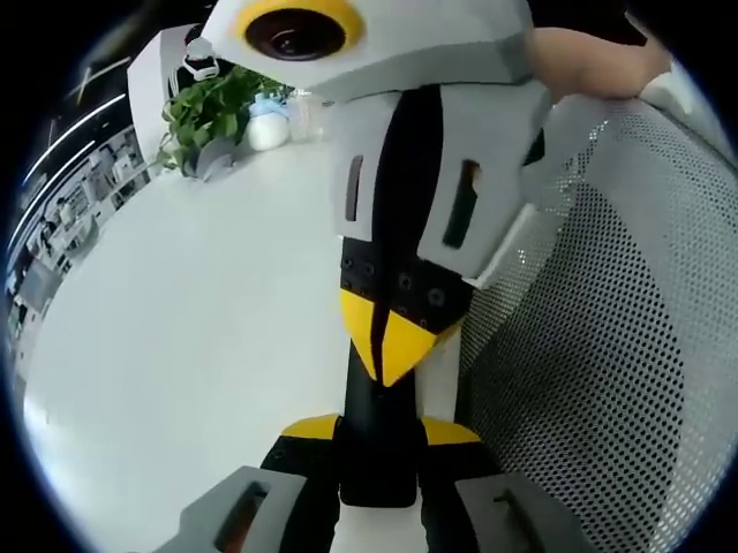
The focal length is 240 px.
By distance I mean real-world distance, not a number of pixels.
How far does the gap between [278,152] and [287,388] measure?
0.534m

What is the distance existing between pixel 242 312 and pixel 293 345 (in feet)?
0.198

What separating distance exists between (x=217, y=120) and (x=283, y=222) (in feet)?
1.608

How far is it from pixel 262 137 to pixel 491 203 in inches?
26.17

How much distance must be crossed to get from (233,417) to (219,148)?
596mm

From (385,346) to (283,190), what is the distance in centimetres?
30.4

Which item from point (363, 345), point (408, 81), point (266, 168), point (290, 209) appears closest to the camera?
point (408, 81)

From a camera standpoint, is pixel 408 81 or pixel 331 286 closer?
pixel 408 81

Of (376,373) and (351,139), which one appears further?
(376,373)

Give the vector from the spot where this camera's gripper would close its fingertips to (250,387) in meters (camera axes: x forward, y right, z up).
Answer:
(0.022, -0.089, -0.019)

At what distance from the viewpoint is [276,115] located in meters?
0.468

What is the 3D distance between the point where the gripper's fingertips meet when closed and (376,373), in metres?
0.006

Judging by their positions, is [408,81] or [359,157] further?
[359,157]

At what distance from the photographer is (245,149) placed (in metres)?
0.512

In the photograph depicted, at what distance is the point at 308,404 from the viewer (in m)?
0.143

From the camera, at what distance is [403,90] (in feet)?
0.219

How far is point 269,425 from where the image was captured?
0.427 ft

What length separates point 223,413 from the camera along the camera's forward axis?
5.15 inches

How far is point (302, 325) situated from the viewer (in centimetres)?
18.2

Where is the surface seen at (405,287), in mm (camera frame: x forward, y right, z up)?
(96, 10, 1)

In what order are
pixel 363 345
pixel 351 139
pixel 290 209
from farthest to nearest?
pixel 290 209 > pixel 363 345 > pixel 351 139

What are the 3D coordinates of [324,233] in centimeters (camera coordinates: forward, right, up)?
(24.8, -5.8, 6.0)

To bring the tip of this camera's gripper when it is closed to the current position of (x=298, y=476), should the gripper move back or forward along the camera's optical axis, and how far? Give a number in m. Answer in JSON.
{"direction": "back", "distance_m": 0.070}

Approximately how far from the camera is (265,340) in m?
0.171

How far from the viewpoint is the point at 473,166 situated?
2.43 inches

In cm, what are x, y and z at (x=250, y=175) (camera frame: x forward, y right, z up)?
(38.6, -24.9, 22.1)

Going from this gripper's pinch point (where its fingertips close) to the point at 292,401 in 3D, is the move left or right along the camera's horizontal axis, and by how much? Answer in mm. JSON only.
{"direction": "left", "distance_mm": 56}
